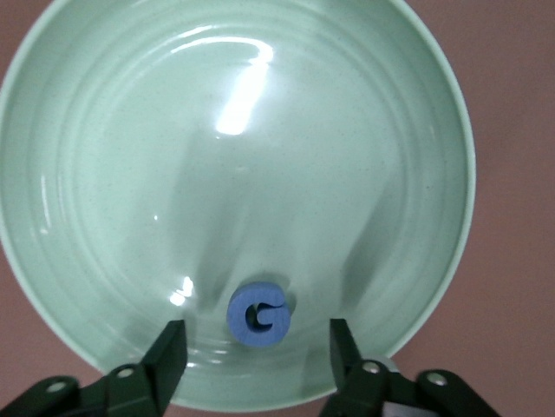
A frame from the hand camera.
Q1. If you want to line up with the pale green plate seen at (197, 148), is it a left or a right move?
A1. left

